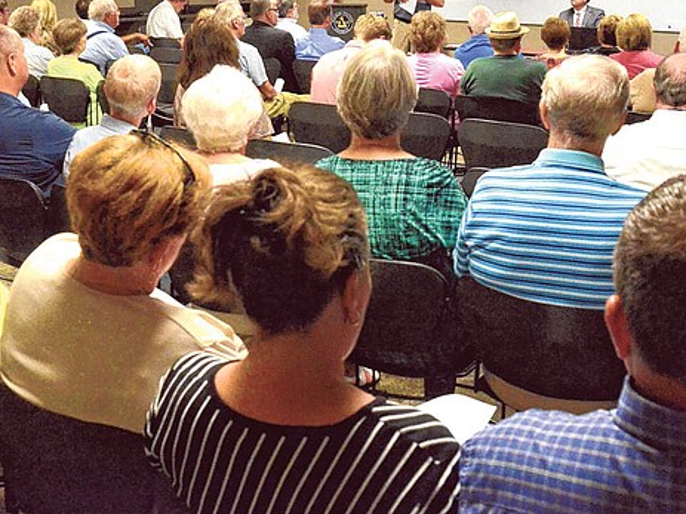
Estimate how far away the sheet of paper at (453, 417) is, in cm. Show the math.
Opposite edges: (417, 406), (496, 410)
True size ~ 14.6 cm
Size in pixels = sqrt((496 - 417)**2 + (410 - 406)**2) = 79 px
Focal length ~ 920 px
Depth = focal length * true size / size in pixels = 920 * 14.6 / 79 = 170.0 cm
